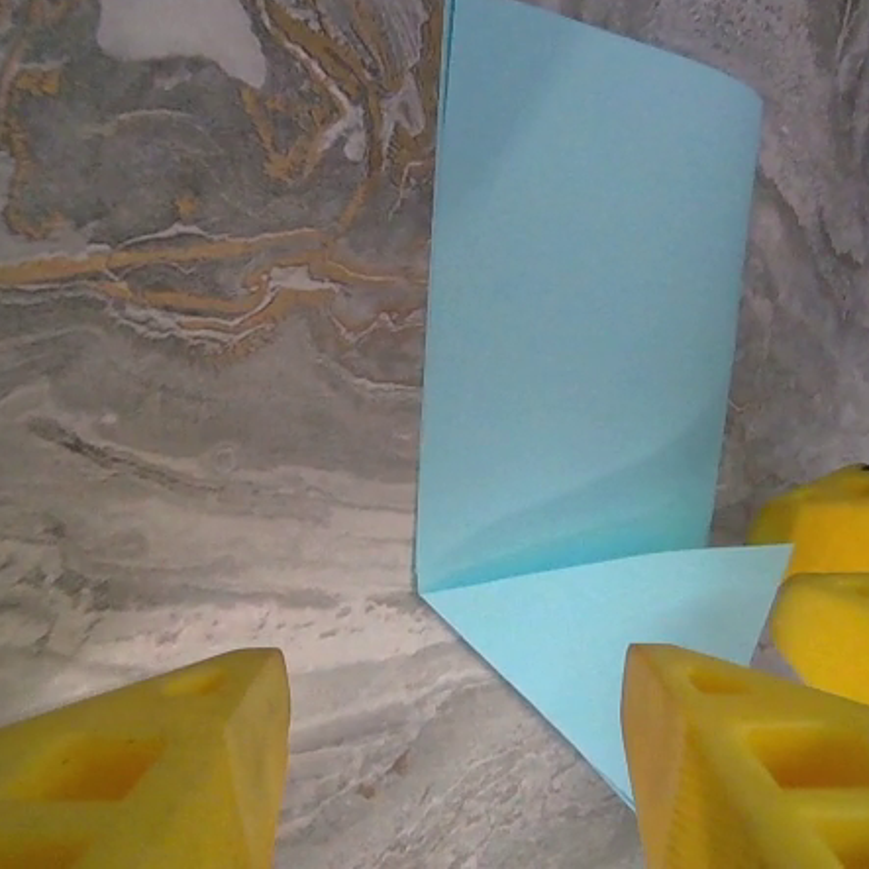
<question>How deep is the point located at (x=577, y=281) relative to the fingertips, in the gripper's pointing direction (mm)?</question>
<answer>78</answer>
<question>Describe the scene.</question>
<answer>A light blue, folded sheet lies on a grey marble-patterned surface with white and golden-brown veins. Two yellow gripper fingers reach in from the bottom corners, and more yellow objects are visible at the right edge.</answer>
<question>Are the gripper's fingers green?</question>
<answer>No, the gripper's fingers are yellow.</answer>
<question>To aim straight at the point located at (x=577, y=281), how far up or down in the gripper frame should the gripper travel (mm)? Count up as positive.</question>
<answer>27</answer>
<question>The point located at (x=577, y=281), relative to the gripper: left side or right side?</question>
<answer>right</answer>
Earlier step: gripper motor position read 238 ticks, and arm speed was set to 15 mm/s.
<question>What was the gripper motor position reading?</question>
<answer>238 ticks</answer>
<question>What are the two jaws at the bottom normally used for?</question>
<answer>Gripping and picking up objects</answer>
